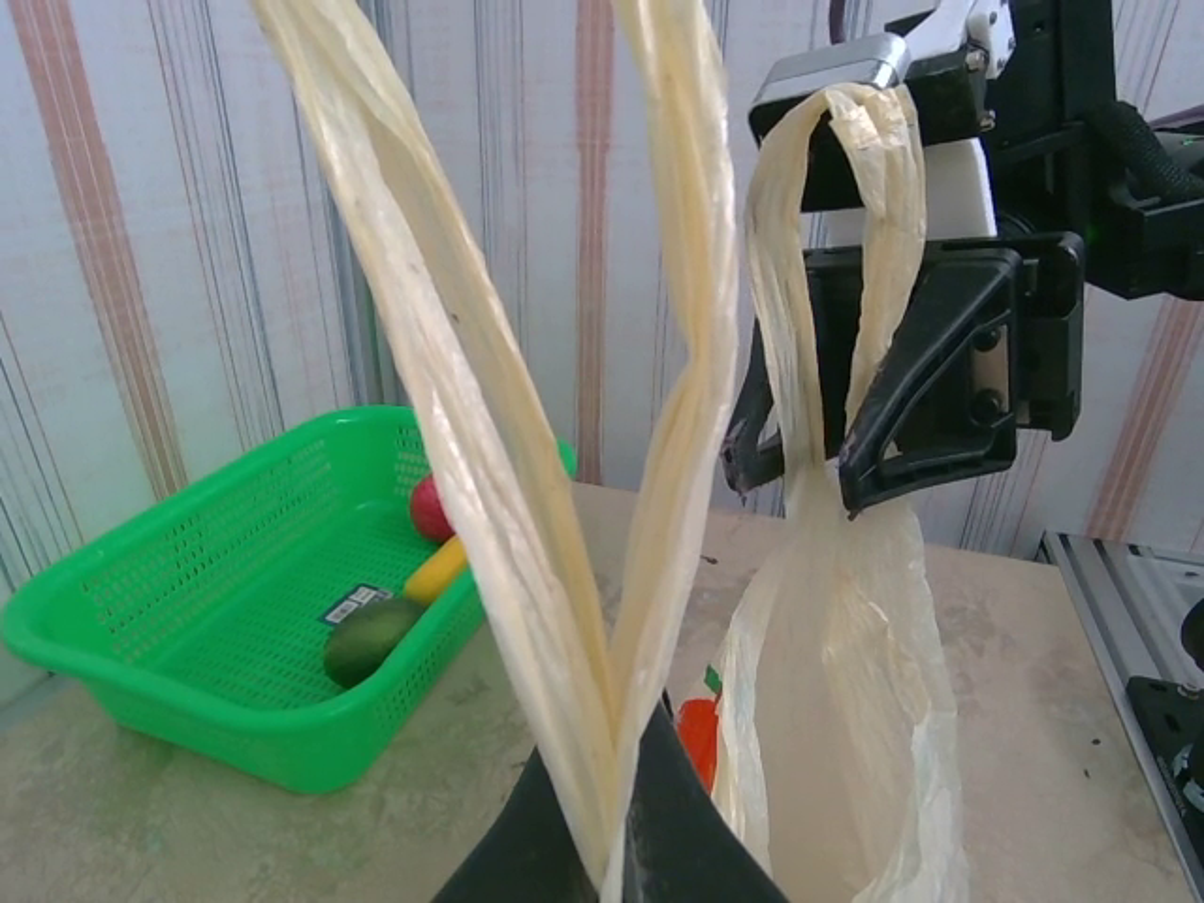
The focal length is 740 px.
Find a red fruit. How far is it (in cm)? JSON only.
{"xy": [427, 516], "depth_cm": 64.1}
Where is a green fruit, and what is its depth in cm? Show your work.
Pixel: (373, 629)
Opposite edges: (329, 675), (403, 600)
Apparent span = √((403 − 329)² + (675 − 600)²) = 105 px
Real span ≈ 6.6 cm
Depth = focal length × real span ÷ apparent span = 740 × 6.6 ÷ 105 = 46.5 cm
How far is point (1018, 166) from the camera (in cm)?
28.0
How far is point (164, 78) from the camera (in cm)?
56.6
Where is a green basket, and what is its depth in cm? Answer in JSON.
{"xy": [185, 616], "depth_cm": 55.1}
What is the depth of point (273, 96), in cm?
67.1
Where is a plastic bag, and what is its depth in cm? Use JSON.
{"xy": [335, 66], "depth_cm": 8.0}
